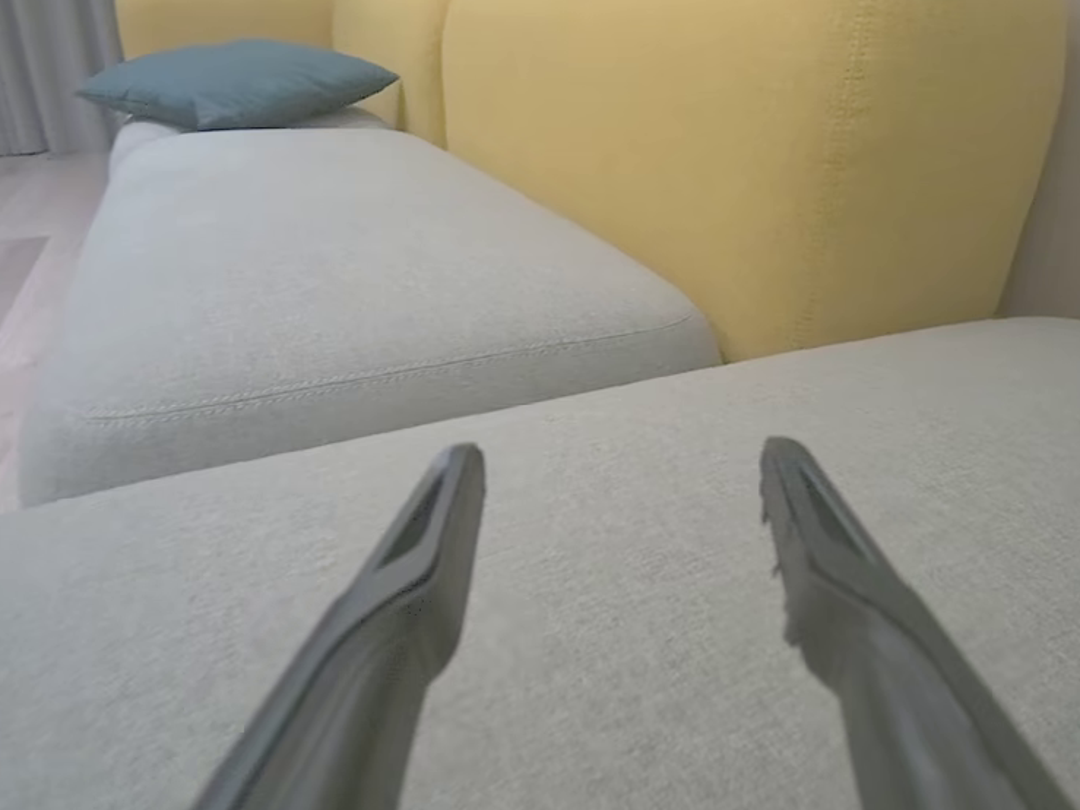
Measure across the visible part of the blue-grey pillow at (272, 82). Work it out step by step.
Actual size ≈ 65.7 cm
Edge pixels: (79, 90), (396, 78)
Size in pixels = √((396 − 79)² + (90 − 78)²) = 317 px
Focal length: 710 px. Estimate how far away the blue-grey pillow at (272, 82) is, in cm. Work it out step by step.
Depth = focal length × actual size ÷ size in pixels = 710 × 65.7 ÷ 317 = 147.2 cm
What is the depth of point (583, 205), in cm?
95.5
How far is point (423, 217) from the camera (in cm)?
78.5
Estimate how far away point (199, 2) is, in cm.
222.0
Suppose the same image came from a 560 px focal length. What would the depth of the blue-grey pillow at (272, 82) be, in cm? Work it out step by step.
Depth = focal length × actual size ÷ size in pixels = 560 × 65.7 ÷ 317 = 116.1 cm
